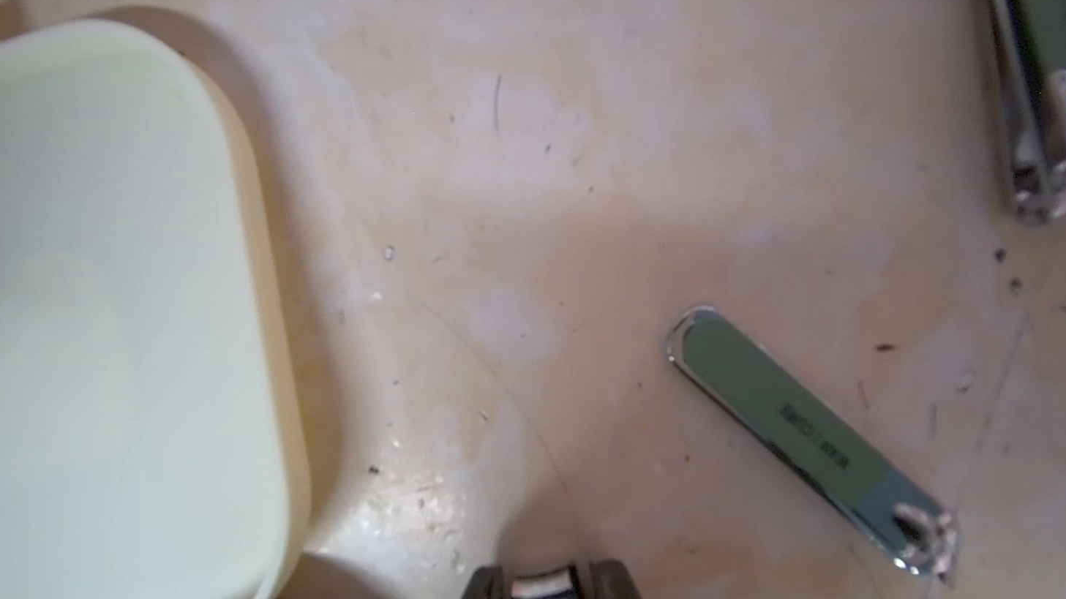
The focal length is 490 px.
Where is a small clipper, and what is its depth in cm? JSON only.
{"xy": [896, 513], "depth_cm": 8.3}
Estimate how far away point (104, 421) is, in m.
0.10
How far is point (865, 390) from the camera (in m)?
0.09
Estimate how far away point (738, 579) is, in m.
0.10
